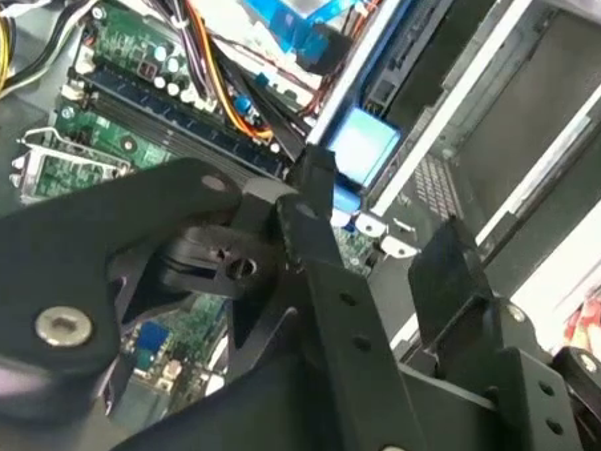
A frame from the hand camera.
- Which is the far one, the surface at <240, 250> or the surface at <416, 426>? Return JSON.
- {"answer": "surface at <240, 250>"}
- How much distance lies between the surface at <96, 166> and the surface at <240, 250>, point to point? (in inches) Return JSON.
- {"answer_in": 12}
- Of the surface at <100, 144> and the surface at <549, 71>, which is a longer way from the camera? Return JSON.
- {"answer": "surface at <100, 144>"}
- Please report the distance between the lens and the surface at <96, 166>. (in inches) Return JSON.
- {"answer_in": 15}
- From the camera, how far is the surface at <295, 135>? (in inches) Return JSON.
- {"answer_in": 11}
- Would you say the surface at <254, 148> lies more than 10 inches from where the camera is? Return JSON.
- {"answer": true}
